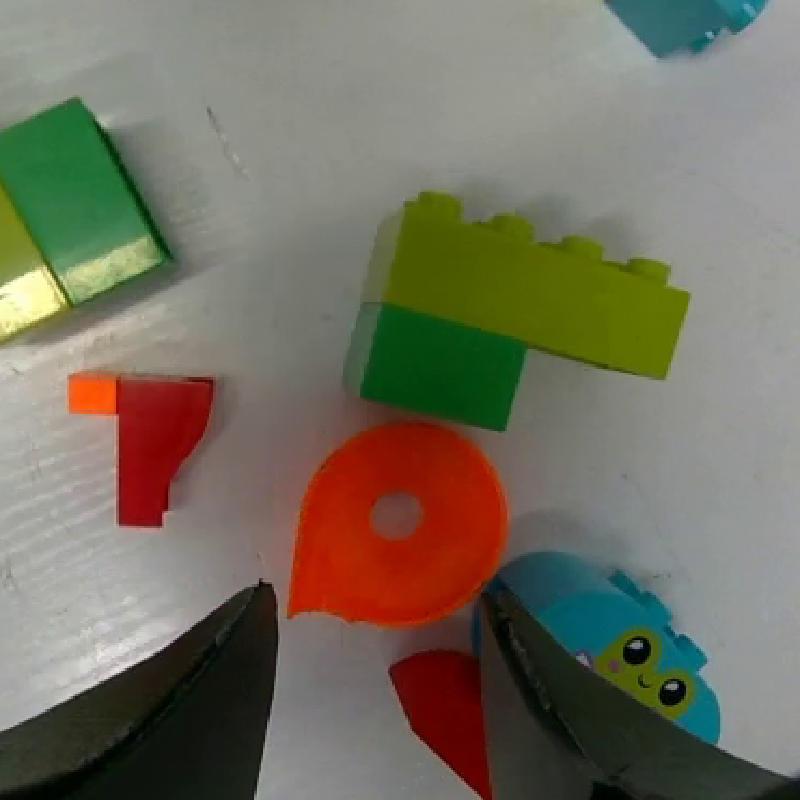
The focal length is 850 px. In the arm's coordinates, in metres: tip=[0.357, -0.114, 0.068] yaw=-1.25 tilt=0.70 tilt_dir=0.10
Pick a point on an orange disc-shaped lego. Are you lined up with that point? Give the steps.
Orange disc-shaped lego: pixel (356, 574)
Going straight down, the gripper lands at: (350, 546)
Error right in the picture ≈ 0.002 m
Error up in the picture ≈ -0.007 m
Picture right, in the arm's axes = (cos(yaw), sin(yaw)) = (cos(-1.25), sin(-1.25)) = (0.315, -0.949)
Picture up, in the arm's axes = (-sin(yaw), cos(yaw)) = (0.949, 0.315)
Move = error right × picture right + error up × picture up = 0.002 × (0.315, -0.949) + (-0.007) × (0.949, 0.315) = (-0.006, -0.004) m
New position = tip + move = (0.357, -0.114) + (-0.006, -0.004) = (0.351, -0.118) m
Distance to move = √((-0.006)² + (-0.004)²) = 0.007 m
Lined up (within 0.02 m)? 0.007 < 0.02, so yes
